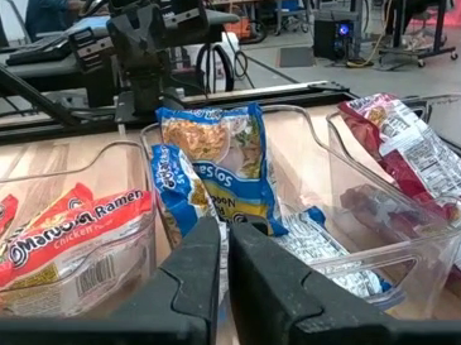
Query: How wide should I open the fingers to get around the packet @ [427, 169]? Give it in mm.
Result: roughly 43 mm
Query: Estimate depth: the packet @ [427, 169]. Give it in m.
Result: roughly 0.28 m
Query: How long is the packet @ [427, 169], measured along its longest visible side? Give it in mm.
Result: roughly 102 mm
